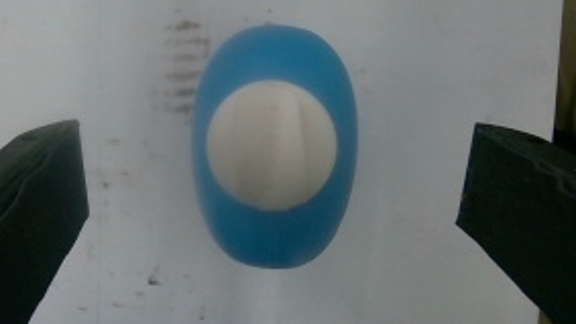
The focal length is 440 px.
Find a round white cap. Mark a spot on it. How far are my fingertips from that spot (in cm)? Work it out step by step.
Where the fingertips would meet: at (266, 139), depth ≈ 11.4 cm
Round white cap: at (269, 143), depth ≈ 10.4 cm
Ahead = object depth - fingertip depth = 10.4 - 11.4 = -1.0 cm
Right of the fingertips ≈ 0.0 cm
Down from the fingertips ≈ 0.0 cm
Total distance = sqrt(ahead^2 + right^2 + down^2) = sqrt((-1.0)^2 + 0.0^2 + 0.0^2) = 1.0 cm
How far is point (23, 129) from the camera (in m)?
0.32
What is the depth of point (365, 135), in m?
0.29
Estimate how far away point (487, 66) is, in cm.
28.3
